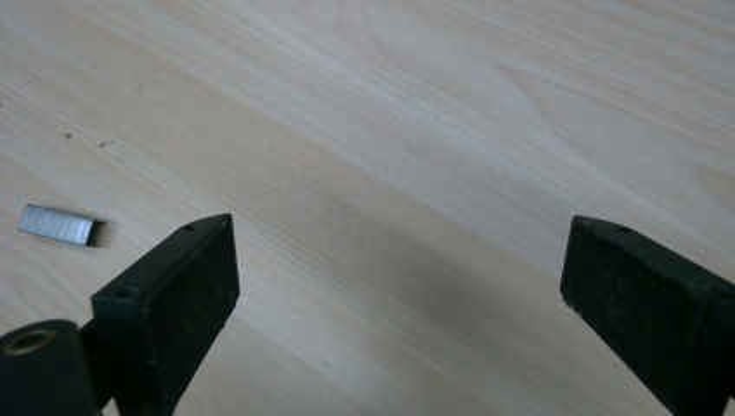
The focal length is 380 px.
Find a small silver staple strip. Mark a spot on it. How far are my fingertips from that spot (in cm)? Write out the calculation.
Where the fingertips would meet: at (396, 229), depth ≈ 11.2 cm
Small silver staple strip: at (58, 226), depth ≈ 16.8 cm
Ahead = object depth - fingertip depth = 16.8 - 11.2 = 5.6 cm
Right of the fingertips ≈ -14.7 cm
Down from the fingertips ≈ 0.2 cm
Total distance = sqrt(ahead^2 + right^2 + down^2) = sqrt(5.6^2 + (-14.7)^2 + 0.2^2) = 15.7 cm
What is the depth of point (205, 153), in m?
0.174
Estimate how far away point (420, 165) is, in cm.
16.1
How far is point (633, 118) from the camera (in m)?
0.155
